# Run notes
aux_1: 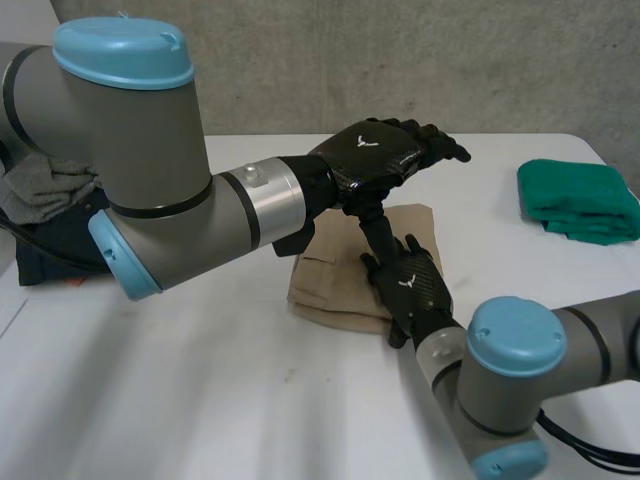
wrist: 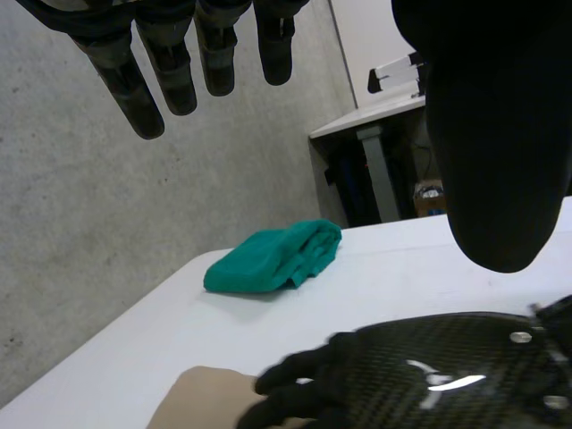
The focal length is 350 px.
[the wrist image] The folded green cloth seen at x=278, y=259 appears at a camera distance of 54 cm.
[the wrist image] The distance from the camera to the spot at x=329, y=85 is 217 cm.
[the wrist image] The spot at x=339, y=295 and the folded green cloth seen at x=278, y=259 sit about 11 cm from each other.
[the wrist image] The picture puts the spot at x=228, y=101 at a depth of 116 cm.
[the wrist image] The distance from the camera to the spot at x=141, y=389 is 44 cm.
